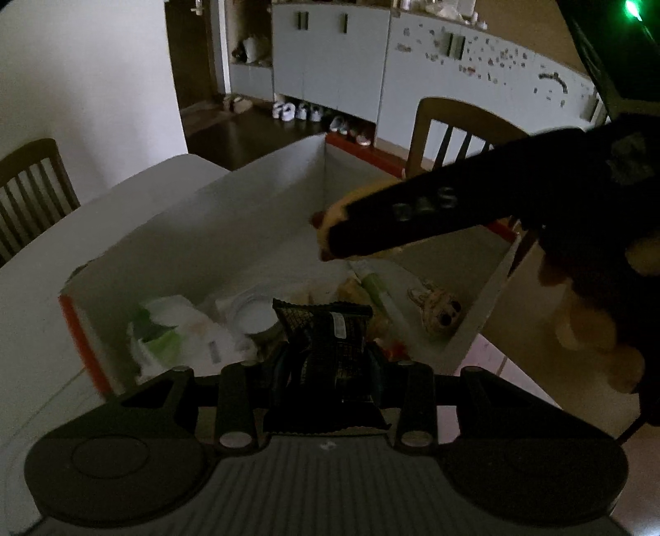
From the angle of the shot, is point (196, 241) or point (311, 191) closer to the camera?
point (196, 241)

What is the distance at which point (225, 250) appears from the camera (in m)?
0.27

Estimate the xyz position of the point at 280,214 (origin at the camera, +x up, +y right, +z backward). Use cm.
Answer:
(5.9, -4.6, -30.0)

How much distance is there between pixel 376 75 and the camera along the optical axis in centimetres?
157.7

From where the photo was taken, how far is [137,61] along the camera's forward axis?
727mm

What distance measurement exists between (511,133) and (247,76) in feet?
8.00

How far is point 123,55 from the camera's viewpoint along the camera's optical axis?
2.191 ft

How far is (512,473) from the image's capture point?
4.2 centimetres

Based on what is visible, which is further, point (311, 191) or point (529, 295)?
point (529, 295)

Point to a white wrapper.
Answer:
(173, 330)

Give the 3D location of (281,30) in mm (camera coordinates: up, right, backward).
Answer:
(1779, -333, -1722)

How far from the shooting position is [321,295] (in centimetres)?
28.6

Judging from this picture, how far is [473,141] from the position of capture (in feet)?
4.59

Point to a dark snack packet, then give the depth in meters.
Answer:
[324, 342], 0.131 meters

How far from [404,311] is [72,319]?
0.816 ft

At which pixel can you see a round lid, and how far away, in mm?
[255, 313], 202 mm

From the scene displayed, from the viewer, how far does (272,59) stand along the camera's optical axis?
6.474 ft

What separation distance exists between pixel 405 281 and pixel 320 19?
2059mm

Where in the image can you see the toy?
(333, 215)

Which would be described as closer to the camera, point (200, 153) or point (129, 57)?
point (129, 57)

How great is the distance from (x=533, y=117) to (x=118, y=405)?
1.74 meters
